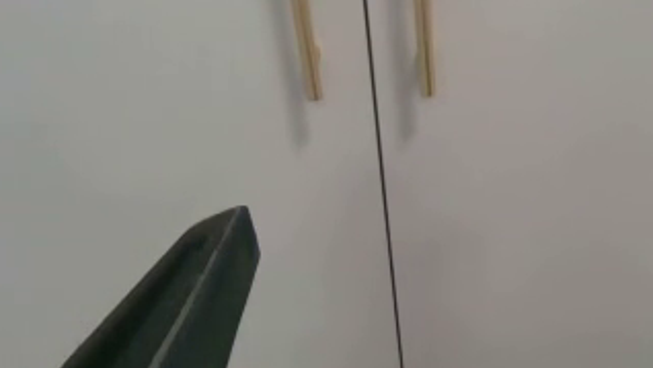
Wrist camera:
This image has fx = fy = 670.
**Question:** Depth estimate for the double cupboard doors at (x=623, y=188), please.
**Answer:** 0.523 m

**Question:** If I'm looking through this camera, how far away is the spot at (x=107, y=33)?
**Answer:** 0.506 m

**Question:** Any idea how far the spot at (x=9, y=301) is from the double cupboard doors at (x=623, y=188)?
**Answer:** 0.531 m

**Question:** The spot at (x=446, y=338) closer than 0.9 m to the lens? Answer yes or no.
**Answer:** yes

